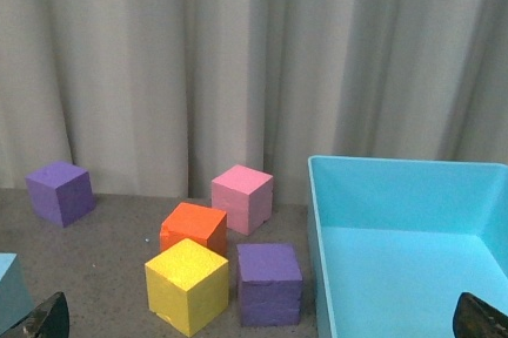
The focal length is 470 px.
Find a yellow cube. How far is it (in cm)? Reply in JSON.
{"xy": [187, 277], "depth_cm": 44.0}
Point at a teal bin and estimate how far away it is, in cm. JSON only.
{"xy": [409, 235], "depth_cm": 60.7}
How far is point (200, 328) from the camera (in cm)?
46.4
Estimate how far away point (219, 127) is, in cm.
64.8
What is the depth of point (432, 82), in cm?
59.8
